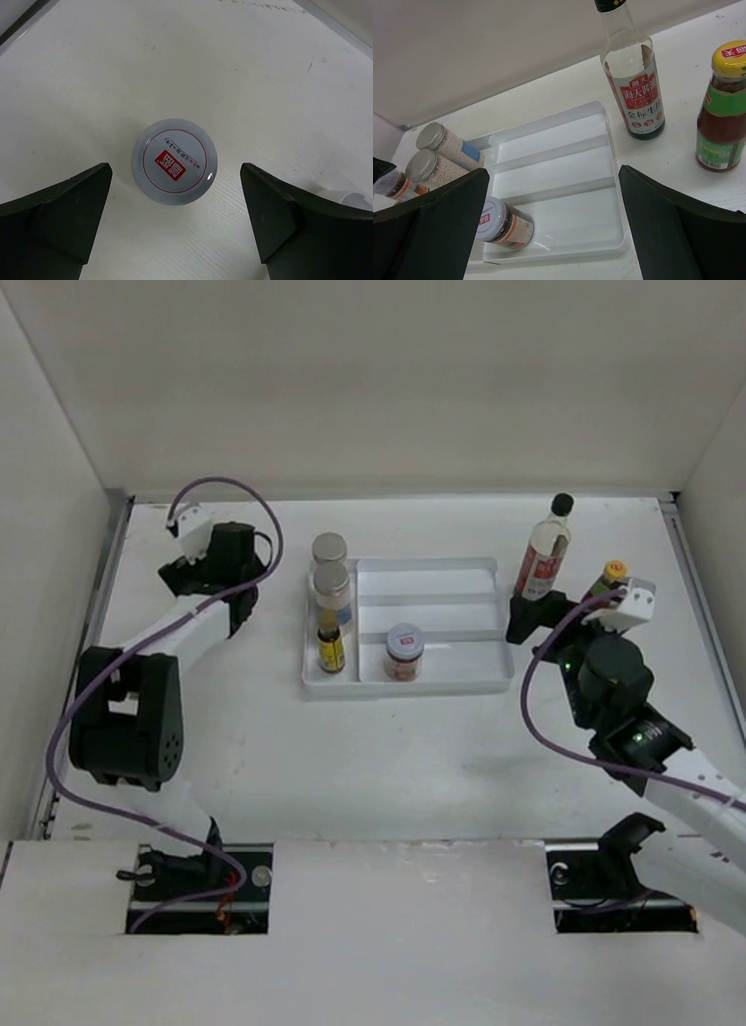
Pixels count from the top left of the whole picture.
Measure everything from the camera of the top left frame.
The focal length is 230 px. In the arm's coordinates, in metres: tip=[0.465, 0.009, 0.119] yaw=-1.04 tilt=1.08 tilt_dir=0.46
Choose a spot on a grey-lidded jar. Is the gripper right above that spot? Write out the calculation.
Grey-lidded jar: at (175, 162)
Where the gripper would land: (173, 169)
Error right in the image ≈ 0.001 m
Error up in the image ≈ 0.005 m
Image right, in the arm's axes = (cos(yaw), sin(yaw)) = (cos(-1.04), sin(-1.04)) = (0.506, -0.862)
Image up, in the arm's axes = (-sin(yaw), cos(yaw)) = (0.862, 0.506)
Move = error right * image right + error up * image up = 0.001 * (0.506, -0.862) + 0.005 * (0.862, 0.506) = (0.005, 0.002) m
New position = tip + move = (0.465, 0.009) + (0.005, 0.002) = (0.470, 0.011) m
Length of the move = sqrt(0.005^2 + 0.002^2) = 0.005 m
Lined up (within 0.02 m)? 0.005 < 0.02, so yes
